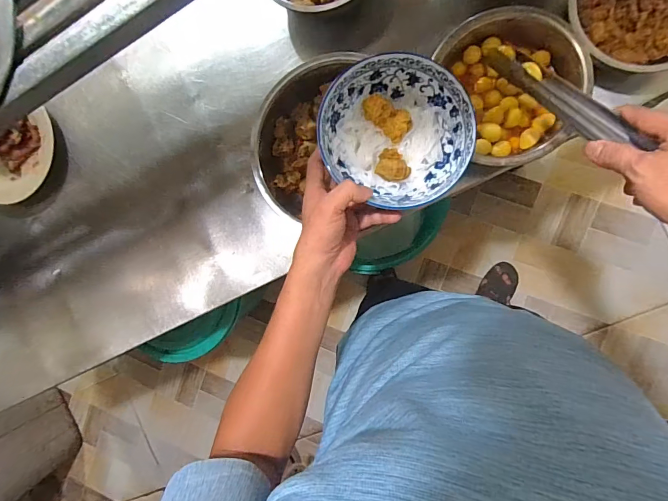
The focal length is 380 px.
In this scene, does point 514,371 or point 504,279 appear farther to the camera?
point 504,279

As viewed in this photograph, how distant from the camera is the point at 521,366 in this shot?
0.296 m

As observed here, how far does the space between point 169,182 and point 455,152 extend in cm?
48.4

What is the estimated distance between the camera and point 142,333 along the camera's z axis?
699mm

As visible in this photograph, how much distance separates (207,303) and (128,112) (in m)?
0.386

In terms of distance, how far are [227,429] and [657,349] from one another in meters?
1.319

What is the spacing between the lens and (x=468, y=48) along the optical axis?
53.1 cm

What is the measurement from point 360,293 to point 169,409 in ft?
3.231

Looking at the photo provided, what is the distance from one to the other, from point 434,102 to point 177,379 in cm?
141.4

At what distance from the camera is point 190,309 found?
2.170 feet

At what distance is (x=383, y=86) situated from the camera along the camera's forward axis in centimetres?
46.1

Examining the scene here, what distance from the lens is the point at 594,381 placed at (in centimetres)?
28.5

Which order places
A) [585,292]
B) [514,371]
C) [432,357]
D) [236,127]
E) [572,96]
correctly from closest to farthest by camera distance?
[514,371]
[432,357]
[572,96]
[236,127]
[585,292]

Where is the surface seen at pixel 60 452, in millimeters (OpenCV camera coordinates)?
(-1112, 818, 1477)

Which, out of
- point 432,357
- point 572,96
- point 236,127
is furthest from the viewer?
point 236,127

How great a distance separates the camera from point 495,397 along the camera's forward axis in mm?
271

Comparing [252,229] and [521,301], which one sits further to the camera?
[521,301]

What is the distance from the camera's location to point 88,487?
1.576 metres

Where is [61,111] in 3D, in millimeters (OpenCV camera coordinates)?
(-500, -254, 668)

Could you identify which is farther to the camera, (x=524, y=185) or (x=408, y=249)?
(x=524, y=185)

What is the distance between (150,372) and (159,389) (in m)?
0.079

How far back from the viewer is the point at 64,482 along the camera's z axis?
1.525 metres

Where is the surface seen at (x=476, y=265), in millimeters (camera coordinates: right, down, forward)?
(464, 50, 1280)
